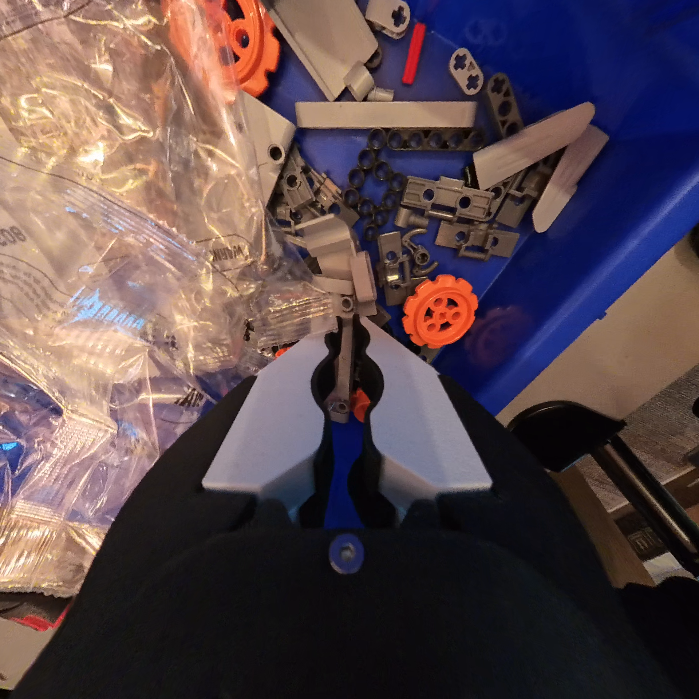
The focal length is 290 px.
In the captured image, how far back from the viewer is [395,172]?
125 millimetres

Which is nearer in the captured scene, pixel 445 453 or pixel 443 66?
pixel 445 453

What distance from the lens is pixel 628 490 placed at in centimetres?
25.2

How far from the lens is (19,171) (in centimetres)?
10.1

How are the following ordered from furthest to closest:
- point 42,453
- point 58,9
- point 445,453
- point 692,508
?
point 692,508, point 42,453, point 58,9, point 445,453

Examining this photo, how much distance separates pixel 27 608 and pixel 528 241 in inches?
22.41

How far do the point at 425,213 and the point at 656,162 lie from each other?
7.7 centimetres

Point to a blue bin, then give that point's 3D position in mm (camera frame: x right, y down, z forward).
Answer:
(567, 302), at (83, -18, 112)

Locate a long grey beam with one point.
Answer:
(343, 363)

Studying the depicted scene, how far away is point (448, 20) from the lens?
0.098m

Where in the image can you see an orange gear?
(438,311)

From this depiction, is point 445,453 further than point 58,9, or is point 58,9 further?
point 58,9

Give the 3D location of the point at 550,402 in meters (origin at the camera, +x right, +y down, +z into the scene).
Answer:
(0.137, 0.036, 0.199)

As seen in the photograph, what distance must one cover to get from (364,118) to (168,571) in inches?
5.81

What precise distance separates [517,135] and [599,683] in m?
0.148

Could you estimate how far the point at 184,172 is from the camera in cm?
11.0

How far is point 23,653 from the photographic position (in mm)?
571

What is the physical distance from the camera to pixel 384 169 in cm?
12.9

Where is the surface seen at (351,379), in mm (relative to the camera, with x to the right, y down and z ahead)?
(1, 17, 166)

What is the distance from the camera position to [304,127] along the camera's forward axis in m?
0.120
